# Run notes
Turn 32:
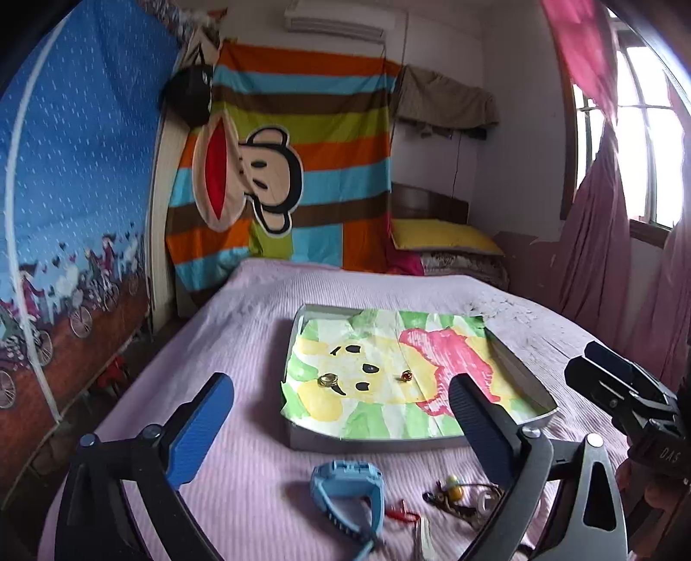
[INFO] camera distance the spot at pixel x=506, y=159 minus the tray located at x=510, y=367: 39 inches
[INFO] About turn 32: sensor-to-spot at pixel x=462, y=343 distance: 17 inches
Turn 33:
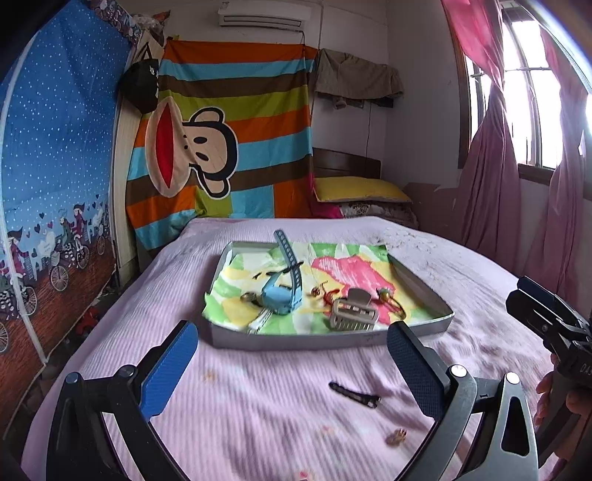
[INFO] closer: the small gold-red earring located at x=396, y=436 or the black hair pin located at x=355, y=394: The small gold-red earring
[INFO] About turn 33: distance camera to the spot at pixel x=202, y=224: 44 inches
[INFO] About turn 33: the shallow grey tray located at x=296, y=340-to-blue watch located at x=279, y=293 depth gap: 3 inches
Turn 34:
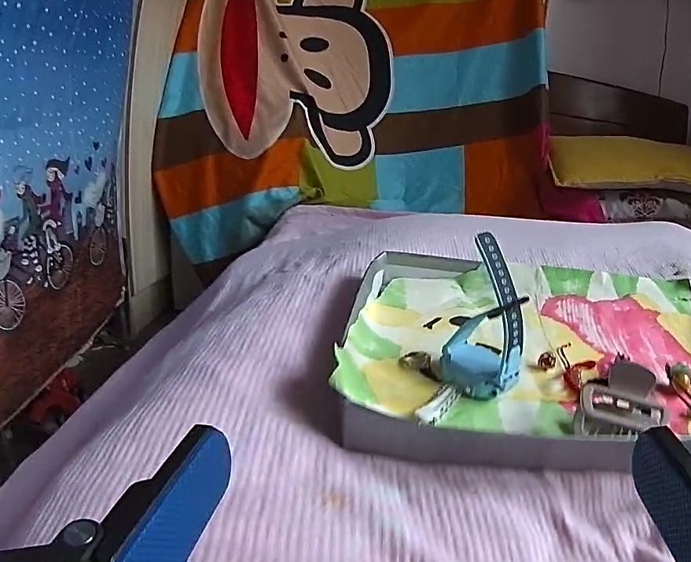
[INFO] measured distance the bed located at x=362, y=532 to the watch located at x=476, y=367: 6 inches
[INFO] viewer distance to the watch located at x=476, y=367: 13 inches
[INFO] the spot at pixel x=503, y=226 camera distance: 25 inches
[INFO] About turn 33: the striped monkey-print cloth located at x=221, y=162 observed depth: 56 inches
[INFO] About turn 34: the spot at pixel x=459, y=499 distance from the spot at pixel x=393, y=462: 2 inches
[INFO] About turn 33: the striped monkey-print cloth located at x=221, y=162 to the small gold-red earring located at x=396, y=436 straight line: 63 inches
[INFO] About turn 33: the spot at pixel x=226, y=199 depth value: 56 inches
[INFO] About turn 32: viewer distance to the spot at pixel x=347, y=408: 11 inches
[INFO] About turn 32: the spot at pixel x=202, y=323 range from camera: 18 inches
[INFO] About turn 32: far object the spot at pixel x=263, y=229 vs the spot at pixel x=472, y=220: The spot at pixel x=472, y=220
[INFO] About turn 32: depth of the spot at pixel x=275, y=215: 55 inches
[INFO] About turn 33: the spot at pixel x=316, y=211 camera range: 54 inches
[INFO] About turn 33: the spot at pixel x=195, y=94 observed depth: 48 inches
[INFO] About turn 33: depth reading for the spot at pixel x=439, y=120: 44 inches
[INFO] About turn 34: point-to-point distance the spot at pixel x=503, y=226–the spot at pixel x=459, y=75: 43 inches
